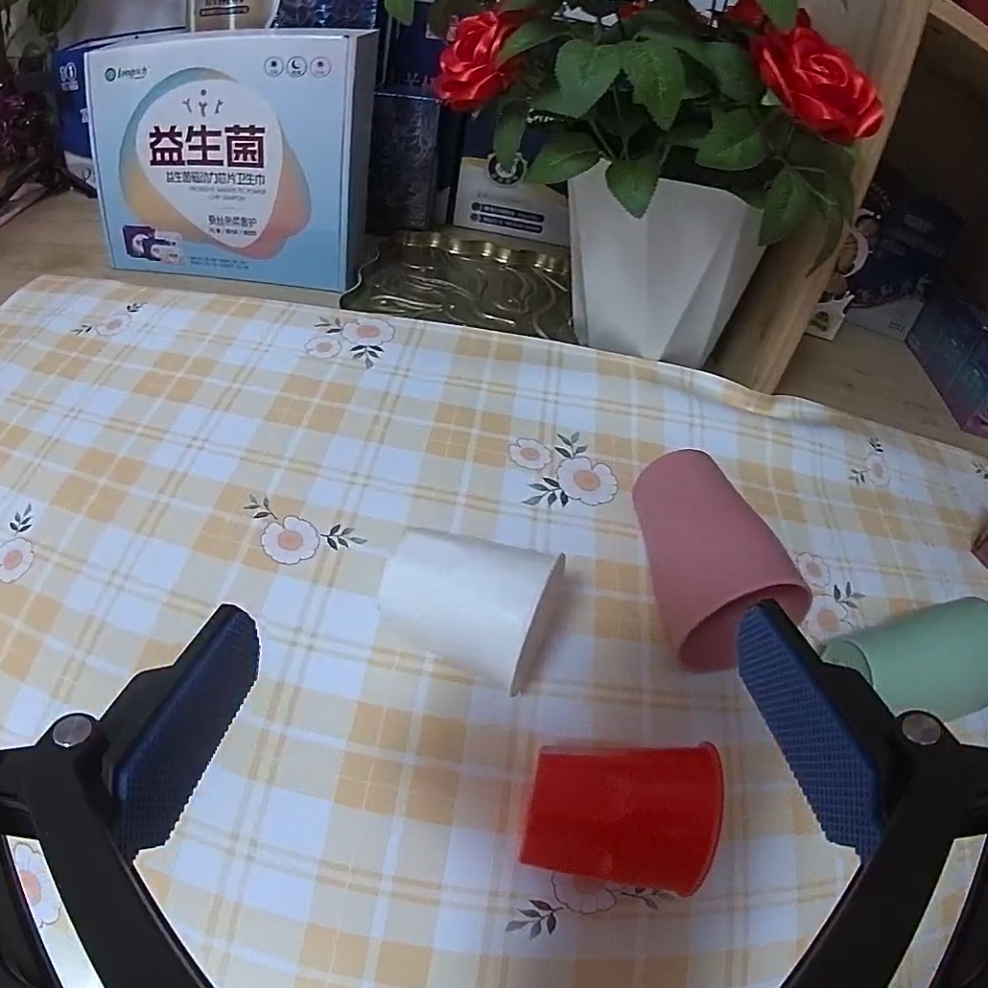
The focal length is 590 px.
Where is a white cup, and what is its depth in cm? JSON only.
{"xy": [473, 601], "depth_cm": 22.4}
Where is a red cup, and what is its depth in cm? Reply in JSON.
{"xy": [611, 813], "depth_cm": 16.9}
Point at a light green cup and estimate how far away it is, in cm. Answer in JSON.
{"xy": [941, 658], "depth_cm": 21.9}
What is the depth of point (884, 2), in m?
0.239
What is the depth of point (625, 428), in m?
0.396
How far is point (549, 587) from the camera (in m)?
0.228
